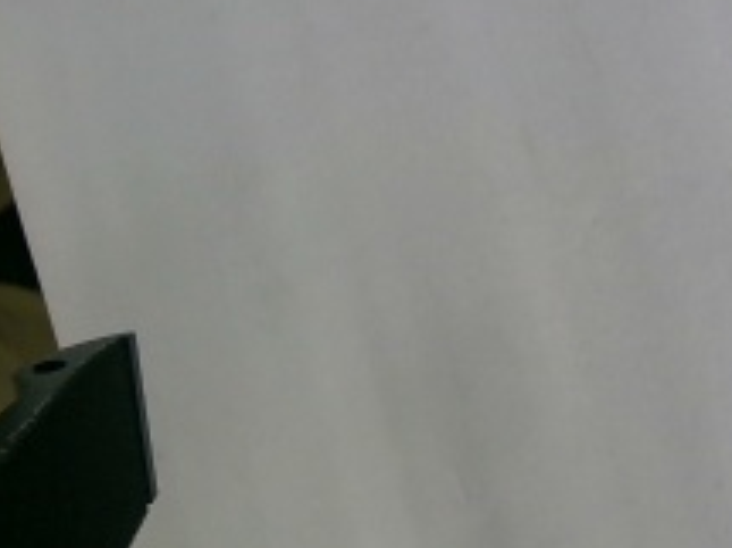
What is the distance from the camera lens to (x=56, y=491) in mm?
77

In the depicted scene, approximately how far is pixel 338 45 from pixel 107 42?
0.07 metres

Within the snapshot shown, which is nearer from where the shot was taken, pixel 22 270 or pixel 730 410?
pixel 730 410

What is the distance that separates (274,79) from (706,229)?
0.464 ft

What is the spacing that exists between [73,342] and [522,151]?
0.495 feet

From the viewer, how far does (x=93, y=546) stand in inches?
3.26

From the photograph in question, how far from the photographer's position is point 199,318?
232 mm

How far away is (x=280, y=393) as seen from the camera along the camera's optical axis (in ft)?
0.74

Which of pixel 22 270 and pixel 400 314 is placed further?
pixel 22 270

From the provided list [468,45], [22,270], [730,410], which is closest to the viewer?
[730,410]

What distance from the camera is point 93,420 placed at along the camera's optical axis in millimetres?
85

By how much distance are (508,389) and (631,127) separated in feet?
0.29

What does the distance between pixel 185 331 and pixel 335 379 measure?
0.05 metres

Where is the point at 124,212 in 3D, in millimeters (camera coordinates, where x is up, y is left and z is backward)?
(19, 75, -238)

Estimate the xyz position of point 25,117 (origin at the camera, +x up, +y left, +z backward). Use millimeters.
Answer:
(50, 108, -245)

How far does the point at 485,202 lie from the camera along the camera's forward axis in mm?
227

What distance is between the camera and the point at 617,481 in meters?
0.21

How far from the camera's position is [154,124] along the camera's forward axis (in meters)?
0.24

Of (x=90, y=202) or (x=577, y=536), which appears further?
(x=90, y=202)

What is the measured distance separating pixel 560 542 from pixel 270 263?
12.1 centimetres

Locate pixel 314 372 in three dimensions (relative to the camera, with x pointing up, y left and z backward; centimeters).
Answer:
(-3.0, 1.5, -22.6)

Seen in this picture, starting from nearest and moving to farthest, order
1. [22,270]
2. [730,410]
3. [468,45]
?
[730,410], [468,45], [22,270]

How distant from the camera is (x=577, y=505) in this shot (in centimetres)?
21.3
